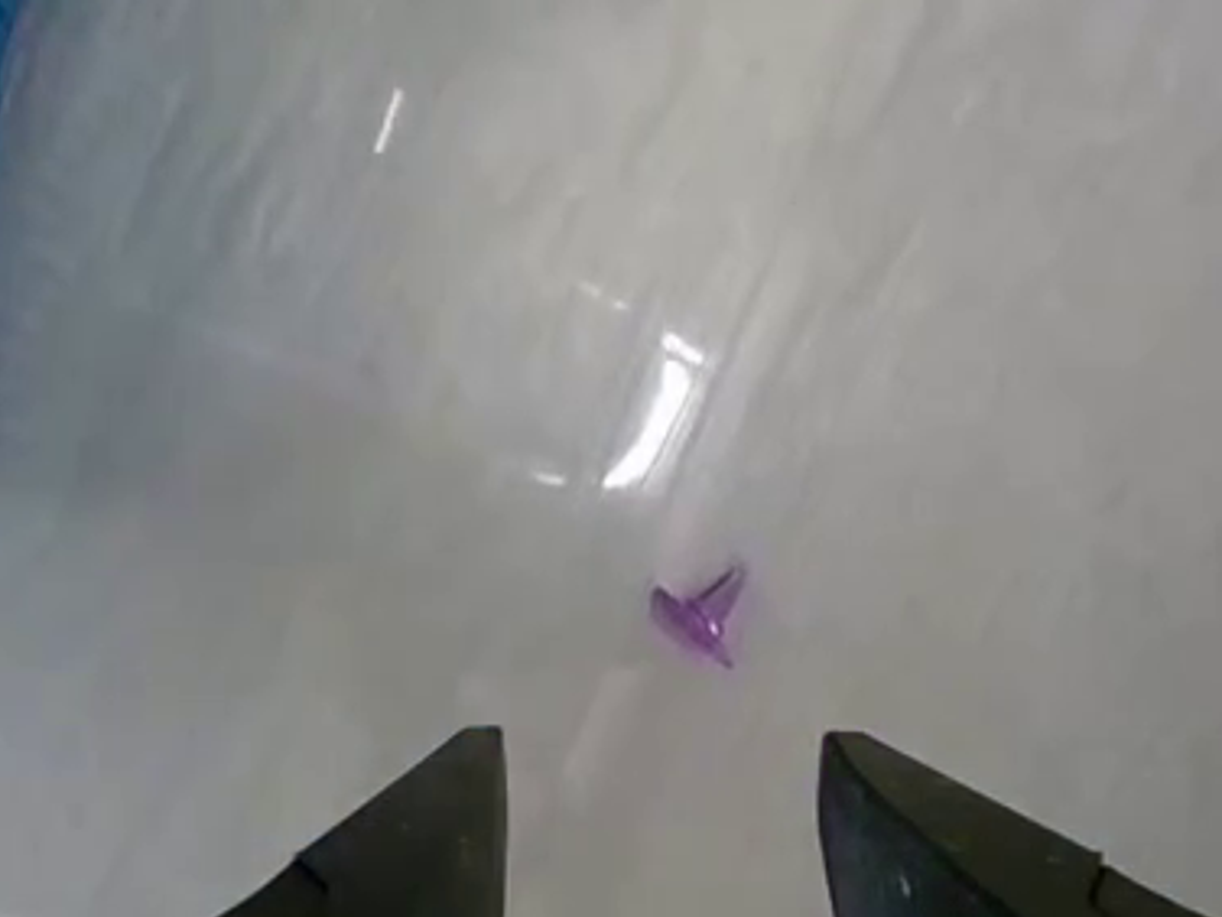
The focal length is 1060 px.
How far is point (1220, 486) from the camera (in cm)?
25.4
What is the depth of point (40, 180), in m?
0.207
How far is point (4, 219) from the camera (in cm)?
20.6
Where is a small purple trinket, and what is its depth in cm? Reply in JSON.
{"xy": [687, 616], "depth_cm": 23.6}
